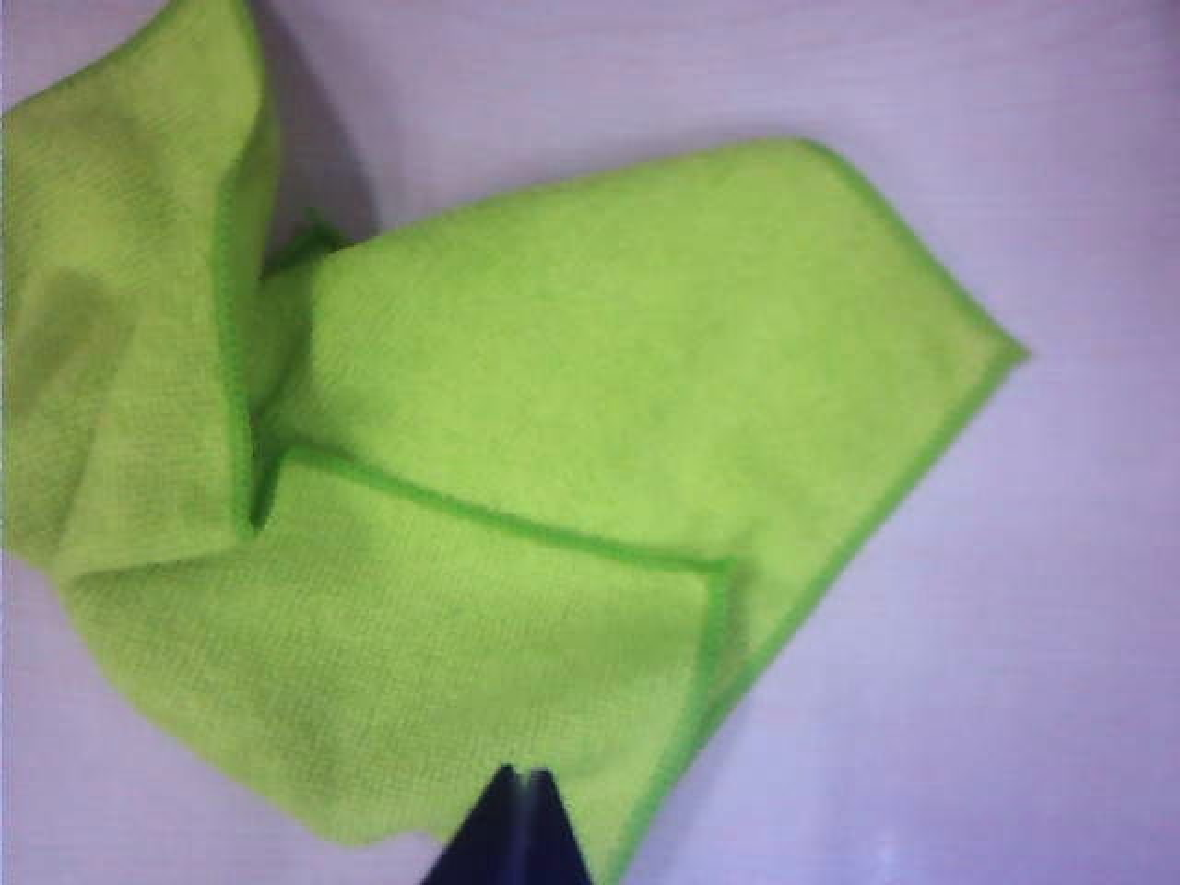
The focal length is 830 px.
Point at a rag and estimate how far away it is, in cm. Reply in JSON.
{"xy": [496, 537], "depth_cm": 21.0}
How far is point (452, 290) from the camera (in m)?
0.199
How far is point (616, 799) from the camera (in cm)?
19.9
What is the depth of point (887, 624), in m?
0.229
